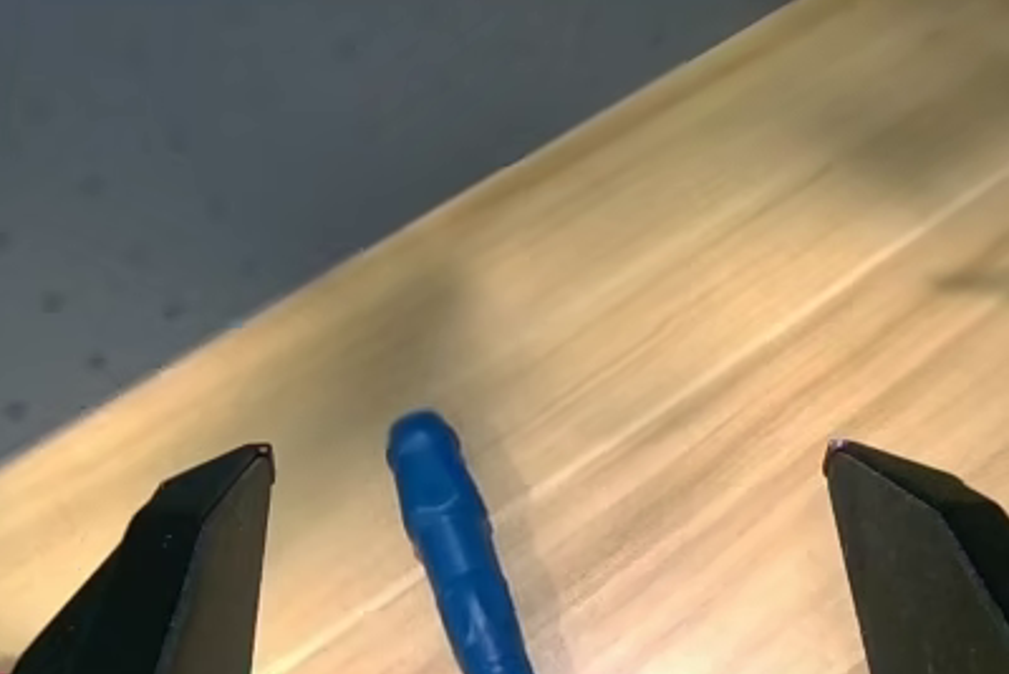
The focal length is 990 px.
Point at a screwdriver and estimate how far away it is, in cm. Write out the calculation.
Pixel: (467, 619)
Endpoints: (452, 645), (517, 623)
Apparent size = √((517 - 452)² + (645 - 623)²) = 69 px
Actual size ≈ 1.6 cm
Depth = focal length × actual size / apparent size = 990 × 1.6 / 69 = 23.0 cm
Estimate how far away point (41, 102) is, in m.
0.202
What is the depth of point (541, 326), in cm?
28.5
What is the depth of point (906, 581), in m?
0.107
